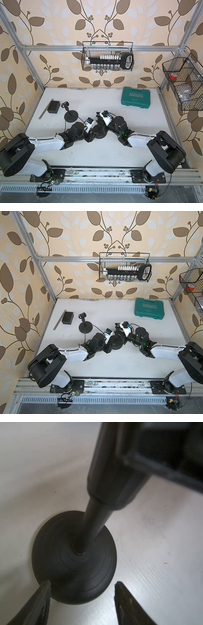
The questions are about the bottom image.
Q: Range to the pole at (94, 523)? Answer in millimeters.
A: 81 millimeters
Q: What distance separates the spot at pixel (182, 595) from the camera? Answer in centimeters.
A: 20 centimeters
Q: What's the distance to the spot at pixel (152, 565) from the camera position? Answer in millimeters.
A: 196 millimeters
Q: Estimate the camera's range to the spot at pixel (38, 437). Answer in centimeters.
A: 21 centimeters
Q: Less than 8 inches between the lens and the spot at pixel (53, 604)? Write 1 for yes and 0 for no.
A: 1
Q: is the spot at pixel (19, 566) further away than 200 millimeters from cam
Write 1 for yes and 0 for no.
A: 0
